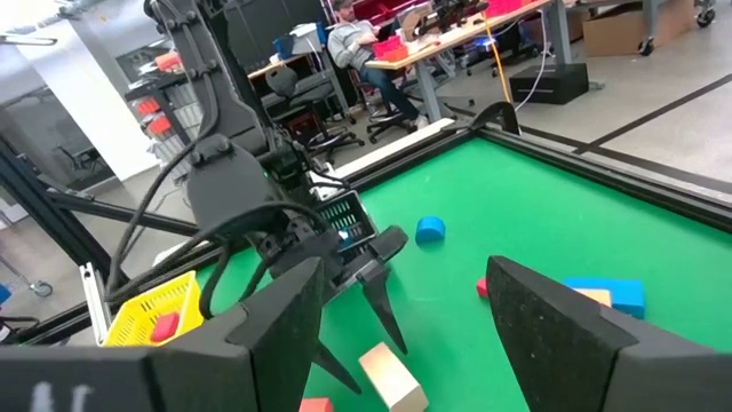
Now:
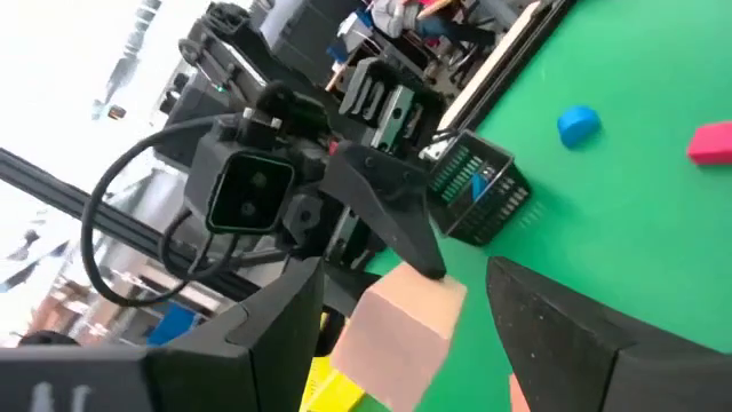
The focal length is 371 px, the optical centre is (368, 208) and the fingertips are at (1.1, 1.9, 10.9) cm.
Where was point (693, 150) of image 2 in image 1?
[480, 284]
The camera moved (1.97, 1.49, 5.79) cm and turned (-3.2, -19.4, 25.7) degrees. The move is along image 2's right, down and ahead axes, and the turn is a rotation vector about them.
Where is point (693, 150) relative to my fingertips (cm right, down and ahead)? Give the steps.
In image 1: (480, 284)
Lens distortion: small
Corrected for the turn = (480, 284) rotated by (3.2, 19.4, -25.7) degrees = (657, 178)
Parallax in x = 657 - 693 = -36 px
Pixels from centre = 657 - 368 = 289 px
Depth = (focal length * move right - pixels from centre * move ahead) / parallax = (371 * 1.97 - 289 * 5.79) / (-36) = (730.87 - 1673.31) / (-36) = -942.44 / (-36) = 26.2 cm
Right of the camera: about 23.3 cm
Down from the camera: about -4.1 cm
Offset = (right, down, depth) - fingertips = (23.3, -4.1, 26.2) - (1.1, 1.9, 10.9) = (22.2, -6.0, 15.3) cm
Is that point where the fingertips would close? no
